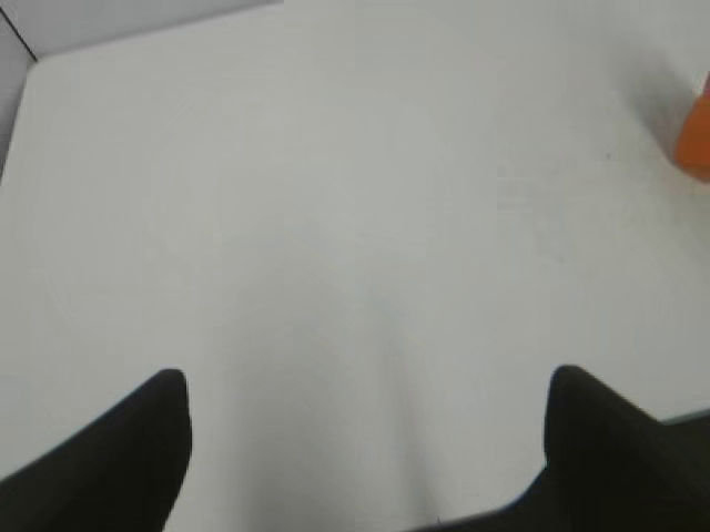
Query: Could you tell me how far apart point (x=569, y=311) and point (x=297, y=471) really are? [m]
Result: roughly 0.221 m
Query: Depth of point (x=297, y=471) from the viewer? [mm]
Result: roughly 355 mm
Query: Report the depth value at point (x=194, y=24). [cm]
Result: roughly 69.3 cm
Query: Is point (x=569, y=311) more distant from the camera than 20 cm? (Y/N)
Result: Y
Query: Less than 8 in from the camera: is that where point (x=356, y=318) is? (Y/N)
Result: N
